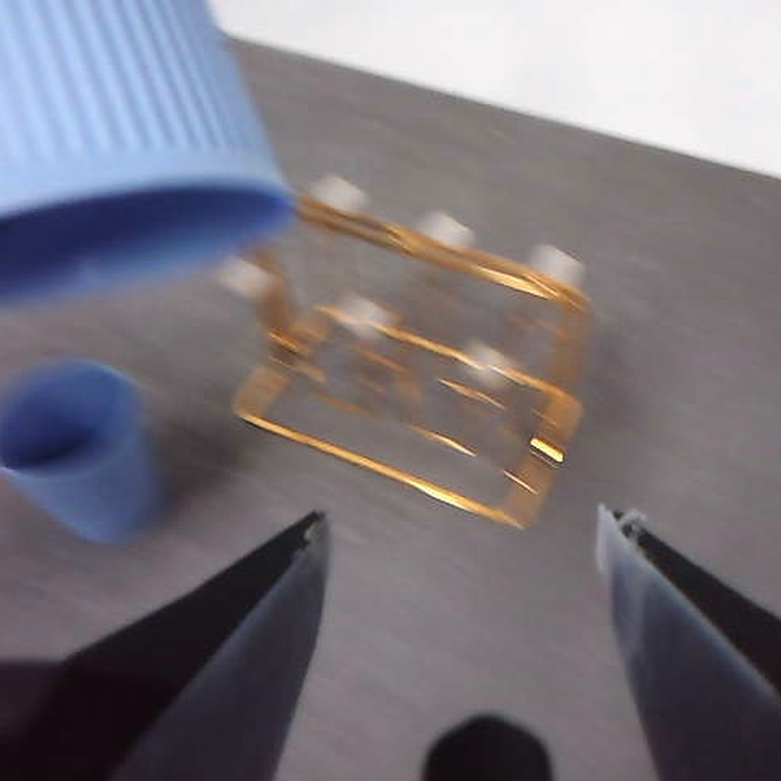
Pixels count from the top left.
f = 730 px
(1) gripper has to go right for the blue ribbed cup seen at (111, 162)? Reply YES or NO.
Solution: NO
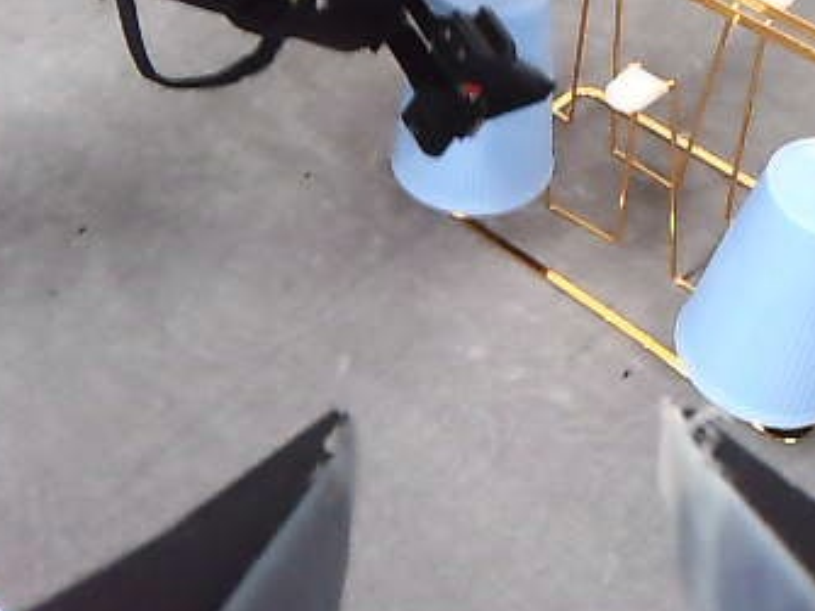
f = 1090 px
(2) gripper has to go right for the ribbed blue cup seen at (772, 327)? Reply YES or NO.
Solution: YES
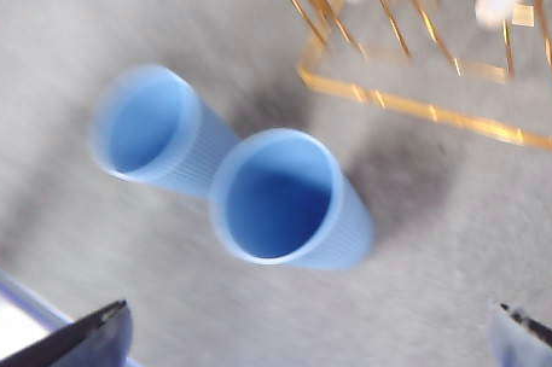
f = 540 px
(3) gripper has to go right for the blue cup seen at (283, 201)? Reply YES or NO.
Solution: NO
